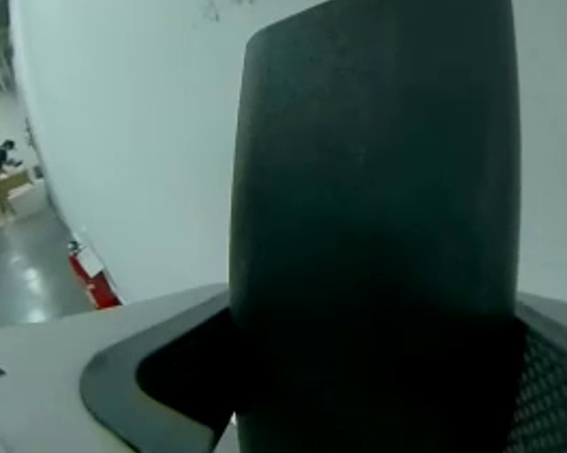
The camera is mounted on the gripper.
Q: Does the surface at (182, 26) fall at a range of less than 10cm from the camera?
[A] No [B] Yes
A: A
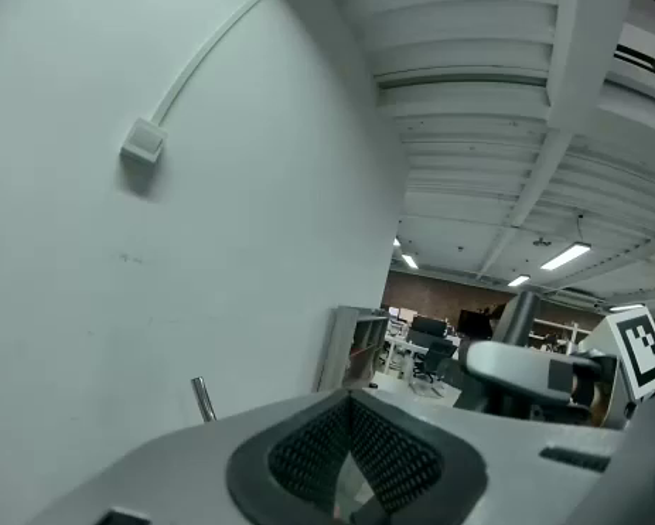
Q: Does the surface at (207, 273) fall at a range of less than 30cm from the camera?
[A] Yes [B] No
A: B
